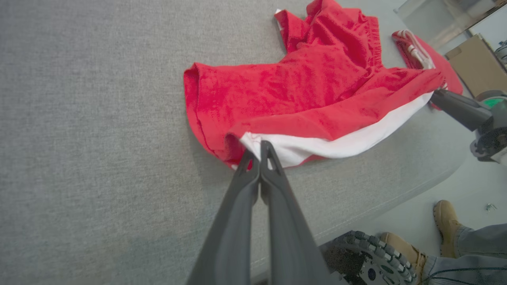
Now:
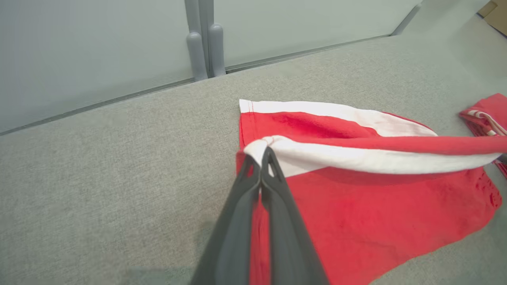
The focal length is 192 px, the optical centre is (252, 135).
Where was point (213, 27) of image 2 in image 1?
out of view
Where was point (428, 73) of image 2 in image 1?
[377, 11]
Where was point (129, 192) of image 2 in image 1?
out of view
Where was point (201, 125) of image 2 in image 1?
out of view
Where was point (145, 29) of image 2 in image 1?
out of view
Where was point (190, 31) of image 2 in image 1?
out of view
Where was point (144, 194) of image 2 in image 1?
out of view
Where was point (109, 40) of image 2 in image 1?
out of view
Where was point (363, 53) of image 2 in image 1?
out of view
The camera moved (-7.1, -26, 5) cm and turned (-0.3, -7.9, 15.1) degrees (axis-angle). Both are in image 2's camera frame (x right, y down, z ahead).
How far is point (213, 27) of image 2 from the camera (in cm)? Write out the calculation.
In image 1: out of view, so can't triangulate
Depth by eye ≈ 49.9 cm
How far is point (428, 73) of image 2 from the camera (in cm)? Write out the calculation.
In image 1: (377, 11)
Lens distortion: too large to triangulate
Depth by eye ≈ 36.5 cm
